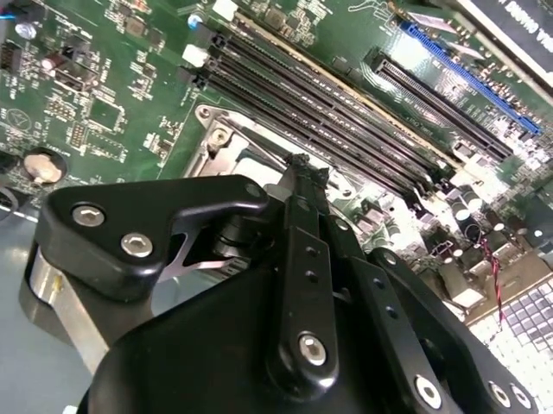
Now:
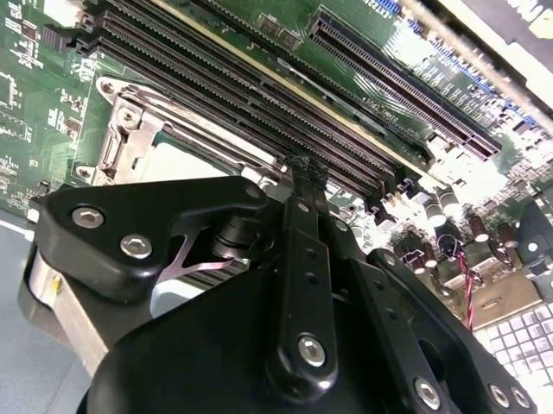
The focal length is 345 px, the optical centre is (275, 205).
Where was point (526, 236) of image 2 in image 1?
[533, 224]
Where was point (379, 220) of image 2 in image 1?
[421, 214]
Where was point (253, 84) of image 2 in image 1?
[326, 108]
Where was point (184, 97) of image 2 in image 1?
[267, 121]
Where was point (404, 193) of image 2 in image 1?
[440, 191]
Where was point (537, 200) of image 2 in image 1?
[538, 194]
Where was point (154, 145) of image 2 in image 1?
[237, 161]
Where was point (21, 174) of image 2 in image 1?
hidden
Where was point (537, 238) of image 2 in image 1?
[541, 226]
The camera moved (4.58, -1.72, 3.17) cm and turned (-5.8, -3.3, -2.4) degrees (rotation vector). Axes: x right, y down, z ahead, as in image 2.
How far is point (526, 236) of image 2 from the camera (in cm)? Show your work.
Same point in image 1: (533, 224)
Lens distortion: small
Corrected for the turn = (533, 224) rotated by (5.8, 3.3, 2.4) degrees = (564, 201)
Parallax in x = 564 - 526 = 38 px
Pixels from centre = 564 - 275 = 289 px
Depth = (focal length · move right - pixels from centre · move ahead) / parallax = (345 · 4.58 - 289 · 3.17) / 38 = (1580.1 - 916.13) / 38 = 663.97 / 38 = 17.5 cm
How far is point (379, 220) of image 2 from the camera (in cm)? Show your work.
Same point in image 1: (421, 214)
Lens distortion: small
Corrected for the turn = (421, 214) rotated by (5.8, 3.3, 2.4) degrees = (446, 186)
Parallax in x = 446 - 379 = 67 px
Pixels from centre = 446 - 275 = 171 px
Depth = (focal length · move right - pixels from centre · move ahead) / parallax = (345 · 4.58 - 171 · 3.17) / 67 = (1580.1 - 542.07) / 67 = 1038.03 / 67 = 15.5 cm
